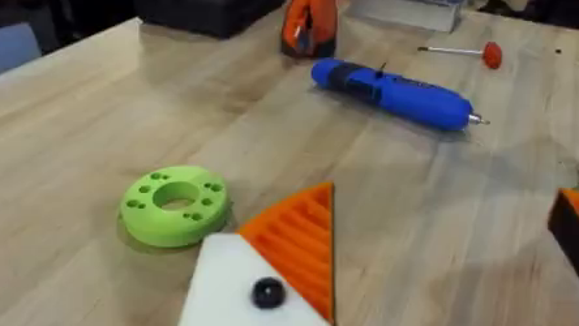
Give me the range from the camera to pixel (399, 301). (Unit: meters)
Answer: 0.346 m.
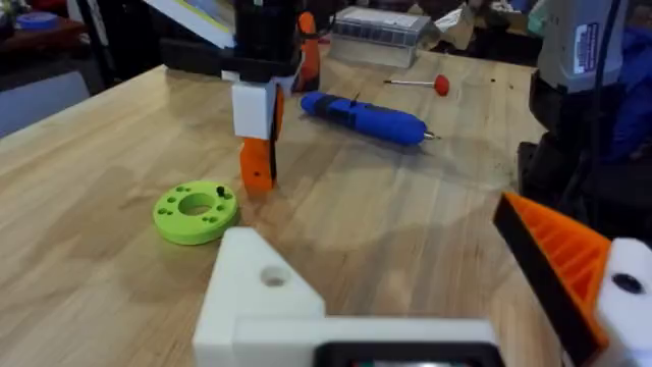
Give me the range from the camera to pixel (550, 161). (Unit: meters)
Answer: 0.427 m.
